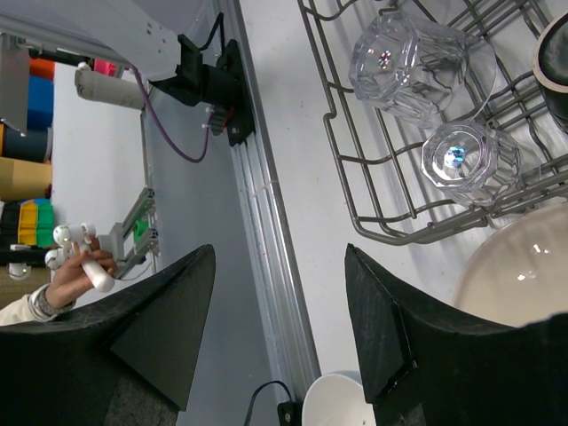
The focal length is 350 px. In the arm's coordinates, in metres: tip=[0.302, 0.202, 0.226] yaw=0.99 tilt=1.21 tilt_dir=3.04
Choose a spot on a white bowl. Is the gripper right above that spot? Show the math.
White bowl: at (334, 403)
Going straight down, the gripper lands at: (486, 251)
Offset right in the image ≈ -0.143 m
Offset up in the image ≈ -0.155 m
Image right, in the arm's axes = (cos(yaw), sin(yaw)) = (cos(0.99), sin(0.99)) = (0.549, 0.836)
Image up, in the arm's axes = (-sin(yaw), cos(yaw)) = (-0.836, 0.549)
Move = offset right × image right + offset up × image up = -0.143 × (0.549, 0.836) + (-0.155) × (-0.836, 0.549) = (0.051, -0.205) m
Target = tip + move = (0.302, 0.202) + (0.051, -0.205) = (0.353, -0.003) m
Length of the move = √(0.051² + (-0.205)²) = 0.211 m
Lined up (within 0.02 m)? 0.211 ≥ 0.02, so no
